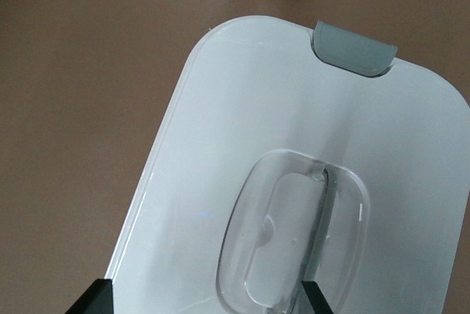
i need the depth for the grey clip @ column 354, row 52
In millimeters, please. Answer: I'd estimate 255 mm.
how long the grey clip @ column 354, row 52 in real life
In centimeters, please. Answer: I'd put the grey clip @ column 354, row 52 at 6.5 cm.
